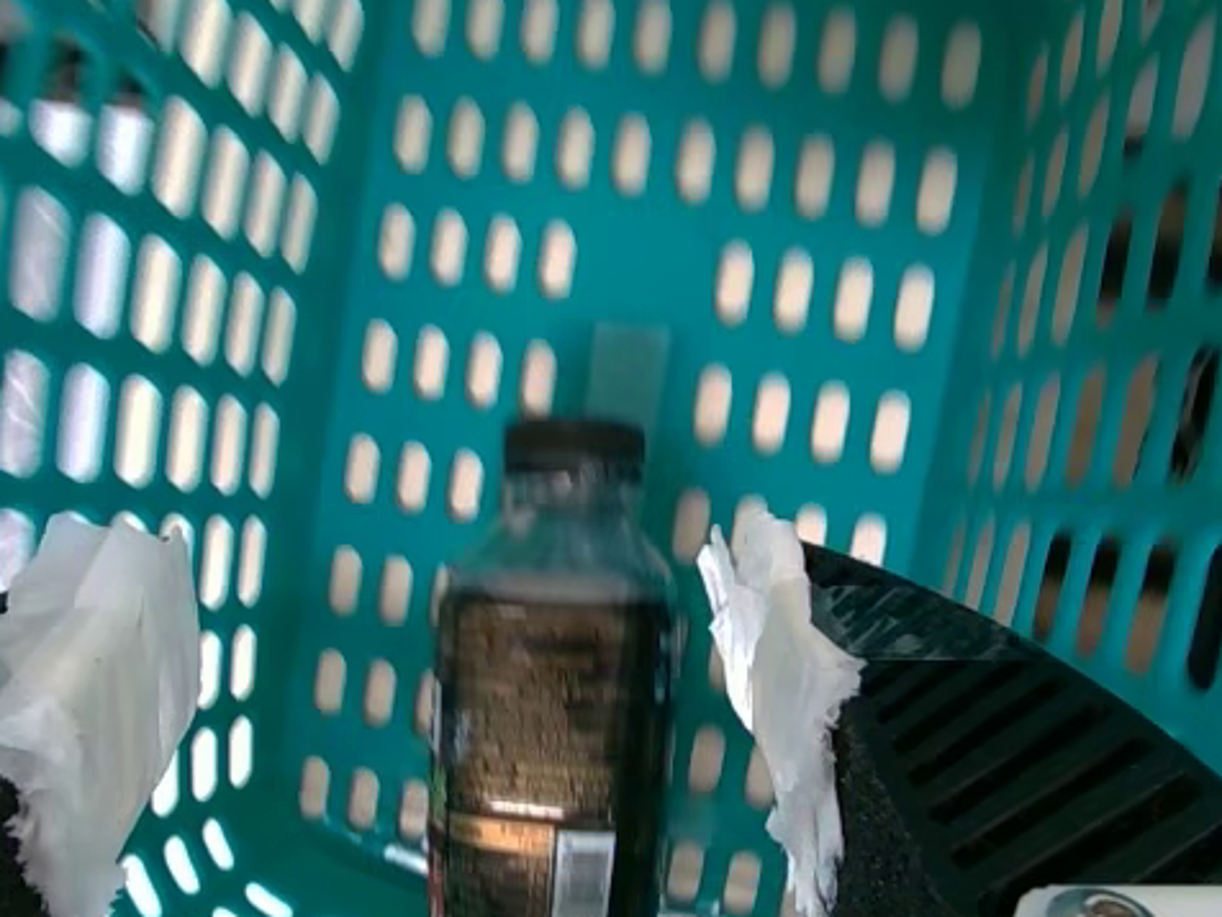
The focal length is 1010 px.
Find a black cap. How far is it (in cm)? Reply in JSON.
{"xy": [535, 443], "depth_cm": 26.7}
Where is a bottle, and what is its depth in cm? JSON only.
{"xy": [558, 612], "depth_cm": 25.2}
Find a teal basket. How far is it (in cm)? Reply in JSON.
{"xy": [984, 245], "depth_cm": 28.9}
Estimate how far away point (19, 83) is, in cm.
20.5
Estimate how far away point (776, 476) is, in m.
0.310
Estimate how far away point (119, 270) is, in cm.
23.9
